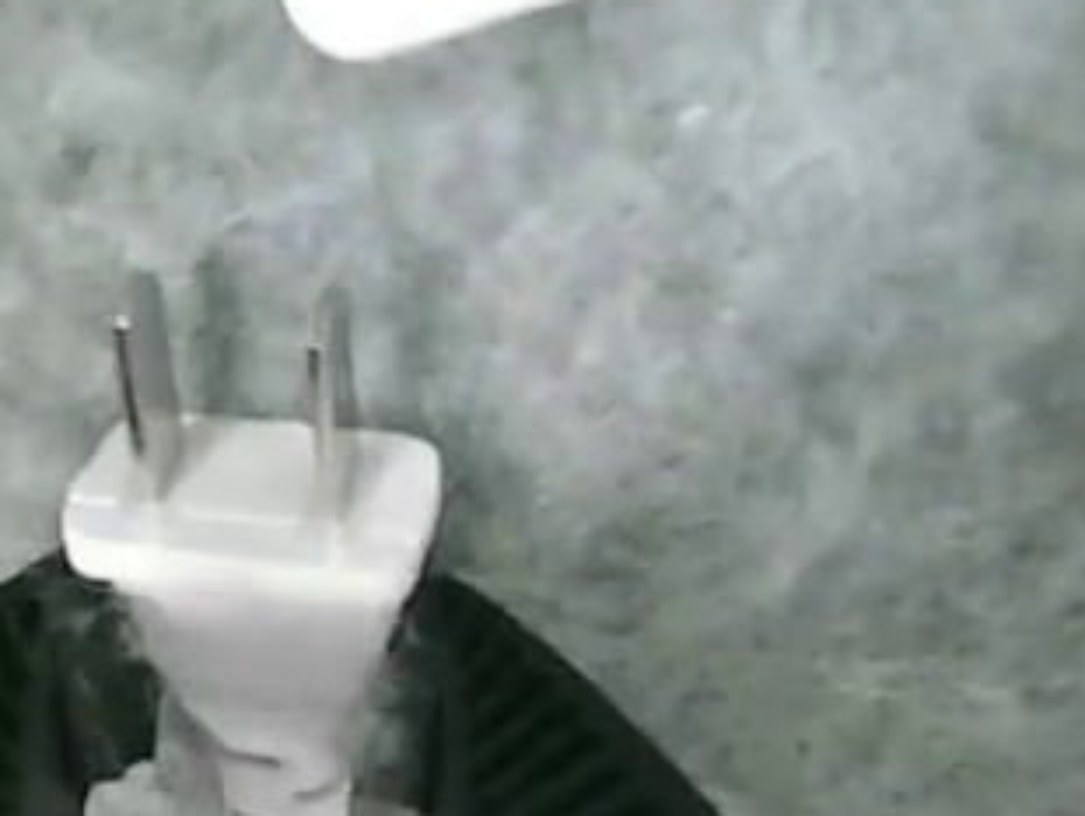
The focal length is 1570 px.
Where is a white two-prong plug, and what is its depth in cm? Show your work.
Pixel: (264, 544)
Edge pixels: (64, 522), (398, 615)
Apparent span = sqrt((398 - 64)^2 + (615 - 522)^2) = 347 px
Actual span ≈ 2.3 cm
Depth = focal length * actual span / apparent span = 1570 * 2.3 / 347 = 10.4 cm
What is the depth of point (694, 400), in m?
0.11
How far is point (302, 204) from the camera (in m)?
0.10
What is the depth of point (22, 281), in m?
0.11
